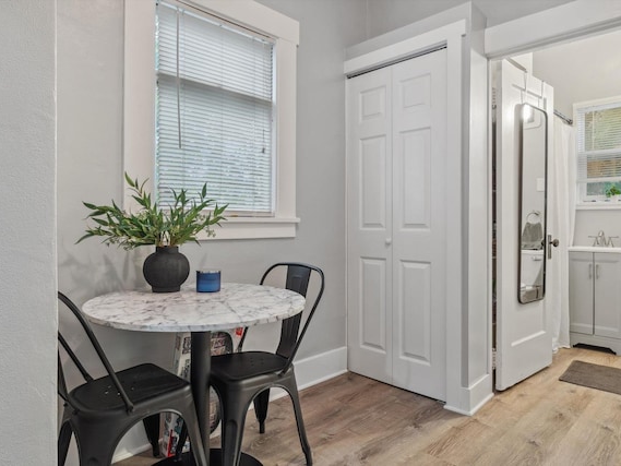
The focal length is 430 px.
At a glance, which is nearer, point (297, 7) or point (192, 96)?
point (192, 96)

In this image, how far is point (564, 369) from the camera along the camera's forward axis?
10.4 feet

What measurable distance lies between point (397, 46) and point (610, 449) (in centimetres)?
252

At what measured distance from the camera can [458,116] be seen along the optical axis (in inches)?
95.6

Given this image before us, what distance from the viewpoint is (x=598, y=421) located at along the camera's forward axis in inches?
90.1

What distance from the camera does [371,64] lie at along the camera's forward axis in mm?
2884

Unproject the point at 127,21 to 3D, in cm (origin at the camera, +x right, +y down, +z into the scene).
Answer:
(-84, -97, 199)

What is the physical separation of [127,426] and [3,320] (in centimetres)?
74

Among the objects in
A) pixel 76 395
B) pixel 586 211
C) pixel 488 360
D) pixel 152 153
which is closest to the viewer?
pixel 76 395

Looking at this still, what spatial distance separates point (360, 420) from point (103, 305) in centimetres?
148

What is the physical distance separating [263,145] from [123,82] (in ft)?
2.84

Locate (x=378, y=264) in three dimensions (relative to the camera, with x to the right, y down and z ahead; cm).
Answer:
(47, 22, 292)

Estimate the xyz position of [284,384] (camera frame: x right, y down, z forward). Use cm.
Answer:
(-11, 63, 177)

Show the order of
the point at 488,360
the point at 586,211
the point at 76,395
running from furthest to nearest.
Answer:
the point at 586,211 → the point at 488,360 → the point at 76,395

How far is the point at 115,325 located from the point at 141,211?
0.78 meters

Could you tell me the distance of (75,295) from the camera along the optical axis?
1.87 metres

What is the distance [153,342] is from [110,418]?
0.74m

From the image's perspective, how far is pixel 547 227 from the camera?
10.6ft

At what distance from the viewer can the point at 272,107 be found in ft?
8.68

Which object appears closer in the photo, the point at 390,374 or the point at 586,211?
the point at 390,374

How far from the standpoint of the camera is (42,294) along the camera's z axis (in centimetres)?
86

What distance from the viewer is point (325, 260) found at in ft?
9.74

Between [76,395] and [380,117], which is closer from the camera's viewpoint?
[76,395]
